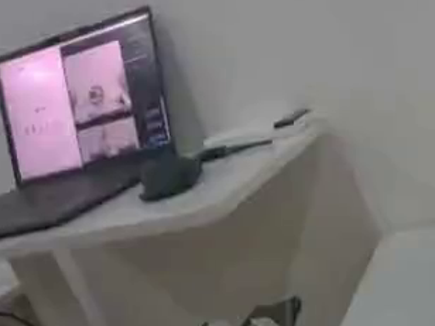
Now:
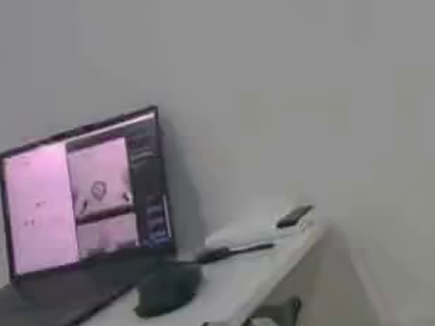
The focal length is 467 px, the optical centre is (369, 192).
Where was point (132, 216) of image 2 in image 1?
[130, 120]
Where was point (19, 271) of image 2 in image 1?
[23, 176]
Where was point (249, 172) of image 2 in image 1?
[245, 76]
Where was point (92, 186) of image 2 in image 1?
[89, 91]
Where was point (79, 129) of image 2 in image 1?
[73, 32]
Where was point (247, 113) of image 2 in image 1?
[242, 13]
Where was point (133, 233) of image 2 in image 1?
[133, 137]
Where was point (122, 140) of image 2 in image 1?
[116, 43]
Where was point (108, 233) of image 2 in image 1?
[108, 137]
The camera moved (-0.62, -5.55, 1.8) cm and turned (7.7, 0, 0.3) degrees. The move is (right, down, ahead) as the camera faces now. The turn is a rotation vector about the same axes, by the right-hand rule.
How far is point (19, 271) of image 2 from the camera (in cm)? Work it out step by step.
Same point in image 1: (23, 176)
Lens distortion: too large to triangulate
Depth ≈ 85.6 cm
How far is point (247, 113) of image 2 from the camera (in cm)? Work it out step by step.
Same point in image 1: (242, 13)
Lens distortion: small
Corrected for the turn = (242, 13) rotated by (-7.7, 0, -0.3) degrees = (246, 82)
Disparity in y = 82 - 113 = -31 px
Pixels from centre = 82 - 192 = -110 px
Depth = (focal length · move down - pixels from centre · move ahead) / disparity = (467 · (-5.55) - (-110) · 1.8) / (-31) = (-2591.85 - (-198)) / (-31) = -2393.85 / (-31) = 77.2 cm
